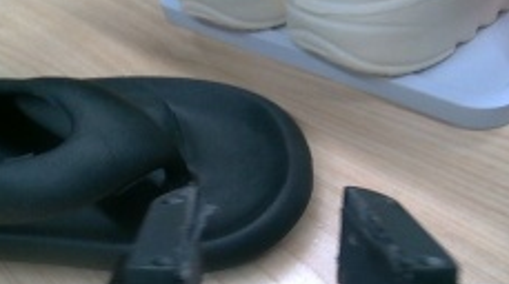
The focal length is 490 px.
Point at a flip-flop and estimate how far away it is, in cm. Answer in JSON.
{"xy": [65, 149], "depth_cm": 18.1}
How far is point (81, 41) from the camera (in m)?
0.343
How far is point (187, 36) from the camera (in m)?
0.313
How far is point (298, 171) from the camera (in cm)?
20.1
